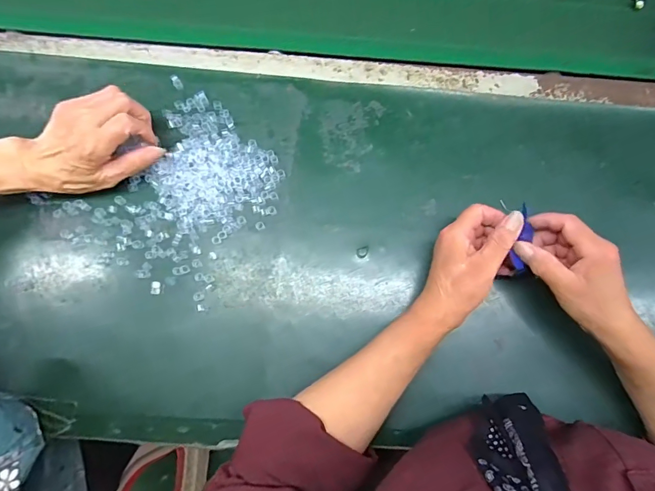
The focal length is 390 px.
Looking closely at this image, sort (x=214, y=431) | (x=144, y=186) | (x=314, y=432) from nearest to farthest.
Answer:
(x=314, y=432)
(x=214, y=431)
(x=144, y=186)

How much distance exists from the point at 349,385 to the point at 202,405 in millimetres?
165

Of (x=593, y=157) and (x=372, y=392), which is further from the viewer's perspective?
(x=593, y=157)

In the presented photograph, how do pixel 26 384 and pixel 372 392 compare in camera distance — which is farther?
pixel 26 384

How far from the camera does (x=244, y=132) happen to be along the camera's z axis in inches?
18.56

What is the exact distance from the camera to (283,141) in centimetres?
46.9

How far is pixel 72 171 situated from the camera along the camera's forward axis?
1.419 feet

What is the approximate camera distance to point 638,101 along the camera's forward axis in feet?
1.515

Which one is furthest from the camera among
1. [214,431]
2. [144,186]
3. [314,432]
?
[144,186]

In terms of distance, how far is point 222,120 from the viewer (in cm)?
47.5

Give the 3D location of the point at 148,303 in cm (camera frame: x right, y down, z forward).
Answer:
(-18.5, 6.1, 44.6)

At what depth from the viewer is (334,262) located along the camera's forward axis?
43.6cm

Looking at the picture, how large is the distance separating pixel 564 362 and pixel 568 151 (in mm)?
243

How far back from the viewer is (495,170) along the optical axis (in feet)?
1.434

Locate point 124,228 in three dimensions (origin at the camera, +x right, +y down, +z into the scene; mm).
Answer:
(-220, -20, 465)

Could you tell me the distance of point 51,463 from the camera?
0.536 m

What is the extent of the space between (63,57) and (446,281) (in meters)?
0.522

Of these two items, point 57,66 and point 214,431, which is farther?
point 57,66

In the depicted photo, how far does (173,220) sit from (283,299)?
5.96 inches

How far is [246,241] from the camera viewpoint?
17.75 inches

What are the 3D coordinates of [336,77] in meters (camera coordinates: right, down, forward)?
(0.013, -0.208, 0.478)

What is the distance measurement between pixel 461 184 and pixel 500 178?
47mm

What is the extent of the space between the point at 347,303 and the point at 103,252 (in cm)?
27.3
